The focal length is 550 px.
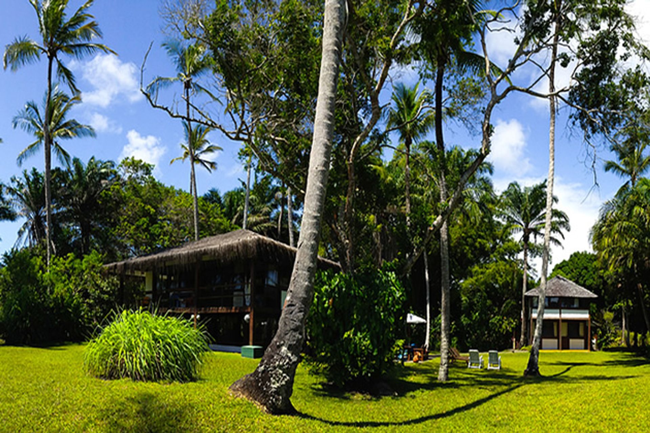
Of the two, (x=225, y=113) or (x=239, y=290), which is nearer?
(x=225, y=113)

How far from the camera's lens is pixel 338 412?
9.92 meters

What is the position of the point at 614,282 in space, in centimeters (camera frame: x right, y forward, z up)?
(1776, 3372, -406)

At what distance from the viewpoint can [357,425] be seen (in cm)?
899

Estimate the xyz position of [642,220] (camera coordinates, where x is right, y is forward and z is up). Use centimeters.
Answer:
(1560, 2703, -19)

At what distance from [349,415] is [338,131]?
8343 millimetres

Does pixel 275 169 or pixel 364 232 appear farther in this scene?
pixel 364 232

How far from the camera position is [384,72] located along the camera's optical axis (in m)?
13.4

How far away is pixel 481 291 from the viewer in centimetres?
3488

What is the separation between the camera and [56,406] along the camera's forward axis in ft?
24.4

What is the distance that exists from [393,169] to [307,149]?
63.7 ft

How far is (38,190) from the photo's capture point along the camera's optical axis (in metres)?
39.0

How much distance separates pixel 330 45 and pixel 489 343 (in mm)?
31330

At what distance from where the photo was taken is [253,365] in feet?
49.3

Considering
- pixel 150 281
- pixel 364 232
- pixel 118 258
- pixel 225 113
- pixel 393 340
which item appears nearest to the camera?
pixel 393 340

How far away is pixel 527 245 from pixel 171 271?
2499cm

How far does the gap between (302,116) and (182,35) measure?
3.77 metres

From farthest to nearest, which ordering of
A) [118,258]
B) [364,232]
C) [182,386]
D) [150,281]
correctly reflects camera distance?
[118,258] > [150,281] > [364,232] > [182,386]

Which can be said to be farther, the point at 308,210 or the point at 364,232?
the point at 364,232

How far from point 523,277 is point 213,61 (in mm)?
29949

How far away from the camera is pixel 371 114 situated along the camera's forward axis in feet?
50.1

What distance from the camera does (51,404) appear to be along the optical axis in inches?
298

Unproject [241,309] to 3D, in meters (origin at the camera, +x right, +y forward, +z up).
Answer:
(-3.15, 20.83, -3.53)
